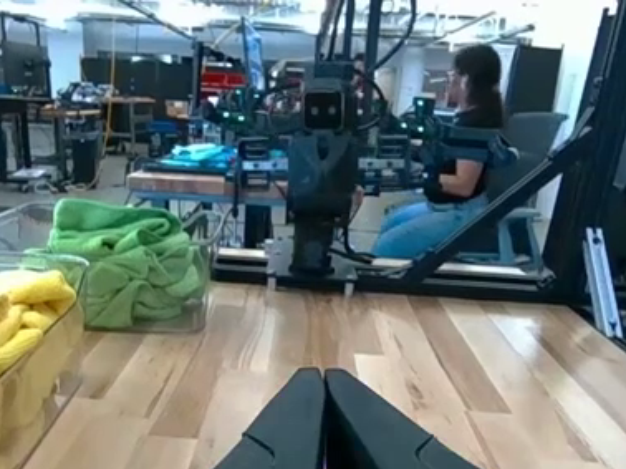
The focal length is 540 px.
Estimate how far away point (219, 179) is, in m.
1.826
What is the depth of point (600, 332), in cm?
66.8
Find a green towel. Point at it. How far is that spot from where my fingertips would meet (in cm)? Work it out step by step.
Where the fingertips would meet: at (328, 396), depth ≈ 11.0 cm
Green towel: at (148, 274), depth ≈ 58.7 cm
Forward = object depth - fingertip depth = 58.7 - 11.0 = 47.7 cm
Right of the fingertips ≈ -15.2 cm
Down from the fingertips ≈ -5.1 cm
Straight-line distance = √(forward² + right² + down²) = √(47.7² + (-15.2)² + (-5.1)²) = 50.3 cm
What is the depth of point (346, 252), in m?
0.799
